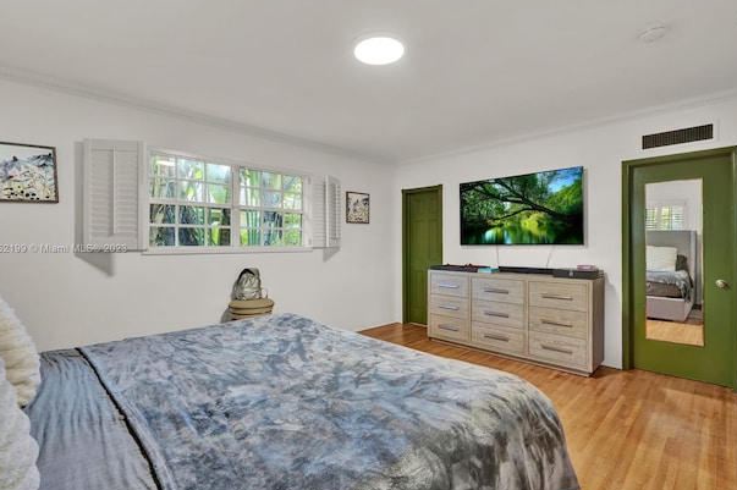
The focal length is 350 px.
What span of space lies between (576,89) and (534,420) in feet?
8.62

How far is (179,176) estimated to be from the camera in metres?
3.36

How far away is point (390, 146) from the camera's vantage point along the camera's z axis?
4.43 metres

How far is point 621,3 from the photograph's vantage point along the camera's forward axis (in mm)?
1820

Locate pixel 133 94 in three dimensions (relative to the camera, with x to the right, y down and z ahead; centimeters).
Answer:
(-192, -123, 285)

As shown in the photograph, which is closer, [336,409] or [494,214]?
[336,409]

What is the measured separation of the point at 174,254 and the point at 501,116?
11.0ft

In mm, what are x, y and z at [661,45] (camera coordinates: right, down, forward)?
(1800, -1223, 2208)

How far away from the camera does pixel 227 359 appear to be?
159 cm

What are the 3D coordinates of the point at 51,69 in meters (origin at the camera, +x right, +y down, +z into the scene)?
(-2.22, -1.24, 2.44)

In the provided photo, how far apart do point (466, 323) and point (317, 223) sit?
2123mm

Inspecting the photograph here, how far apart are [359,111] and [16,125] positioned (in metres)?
2.61

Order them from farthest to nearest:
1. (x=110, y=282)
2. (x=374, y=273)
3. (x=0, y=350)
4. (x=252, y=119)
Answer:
(x=374, y=273), (x=252, y=119), (x=110, y=282), (x=0, y=350)

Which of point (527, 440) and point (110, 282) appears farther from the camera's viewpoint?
point (110, 282)

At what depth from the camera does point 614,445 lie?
2.14m

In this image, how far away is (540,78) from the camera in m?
2.62

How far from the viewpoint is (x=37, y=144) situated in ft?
8.43

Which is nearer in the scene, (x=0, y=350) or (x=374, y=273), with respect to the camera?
(x=0, y=350)

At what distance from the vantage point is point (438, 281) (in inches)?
172

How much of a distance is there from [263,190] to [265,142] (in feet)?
1.73

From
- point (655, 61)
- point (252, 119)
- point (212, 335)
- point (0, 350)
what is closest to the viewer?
point (0, 350)

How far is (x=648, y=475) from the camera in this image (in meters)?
1.87

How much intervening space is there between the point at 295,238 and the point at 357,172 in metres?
1.32
